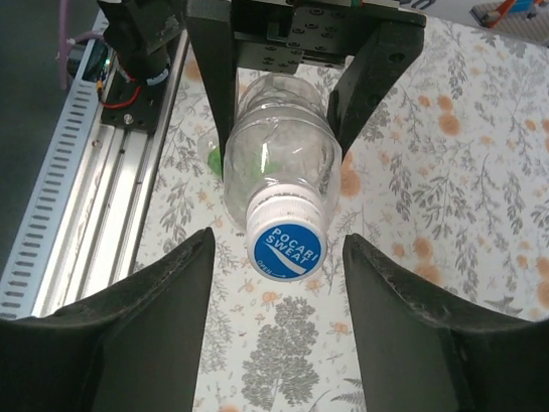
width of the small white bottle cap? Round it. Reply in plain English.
Measured across, the small white bottle cap comes to 3 cm.
